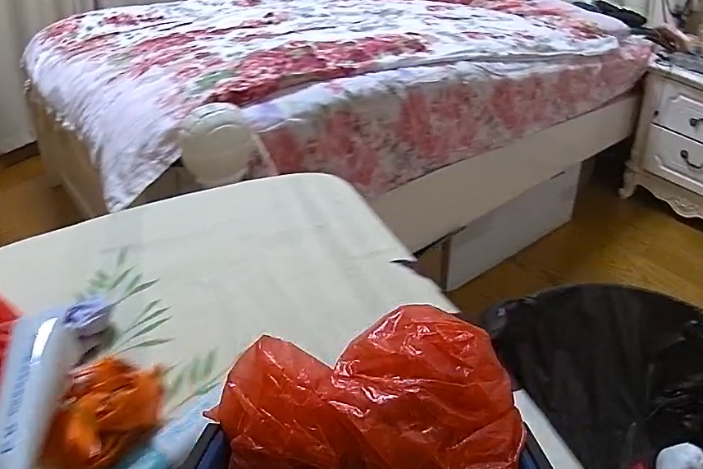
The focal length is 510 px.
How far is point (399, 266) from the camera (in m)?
0.311
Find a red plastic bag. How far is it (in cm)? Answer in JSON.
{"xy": [414, 430], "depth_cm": 9.5}
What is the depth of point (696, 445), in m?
0.375
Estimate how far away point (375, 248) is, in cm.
32.8
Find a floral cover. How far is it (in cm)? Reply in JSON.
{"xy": [364, 82], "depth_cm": 73.8}
